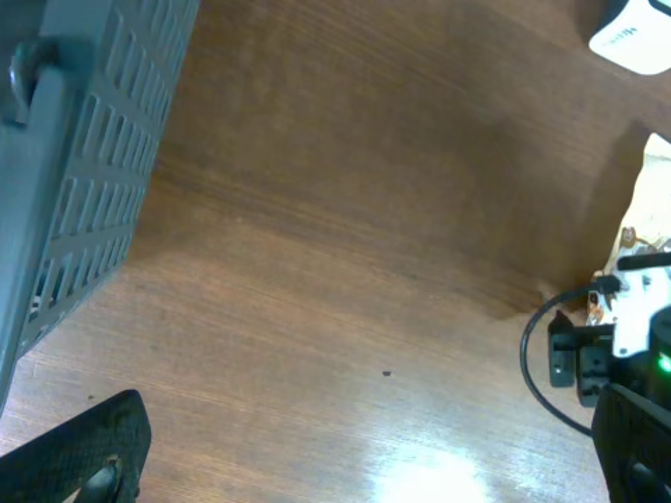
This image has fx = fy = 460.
Taking depth into account, the spot at (550,461) and the spot at (115,481) are 51.7 centimeters apart.
Looking through the camera, the spot at (442,257) is about 44.6 centimeters away.
Going straight from the spot at (58,468) to the spot at (408,42) covers 43.7 centimeters.
The estimated distance from the spot at (143,91) to the spot at (442,257) is 29.6 centimeters.
The range from the camera to the spot at (408,42) is 42.5 centimeters.
Of the spot at (580,141) and the spot at (115,481), the more remote from the camera is the spot at (580,141).
